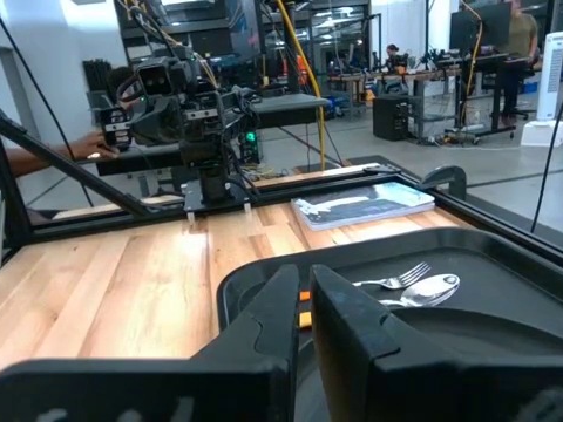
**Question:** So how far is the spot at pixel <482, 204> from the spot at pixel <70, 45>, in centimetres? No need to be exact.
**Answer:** Straight line: 491 centimetres.

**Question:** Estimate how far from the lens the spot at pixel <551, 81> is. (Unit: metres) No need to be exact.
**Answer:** Roughly 3.58 metres.

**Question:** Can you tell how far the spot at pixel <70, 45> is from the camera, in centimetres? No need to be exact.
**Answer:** About 465 centimetres.

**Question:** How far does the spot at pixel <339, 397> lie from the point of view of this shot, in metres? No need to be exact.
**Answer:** Maybe 0.08 metres.

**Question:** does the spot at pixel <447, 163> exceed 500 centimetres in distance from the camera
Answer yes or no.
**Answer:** No.

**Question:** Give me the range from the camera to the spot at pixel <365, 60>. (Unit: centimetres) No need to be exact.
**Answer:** Around 493 centimetres.

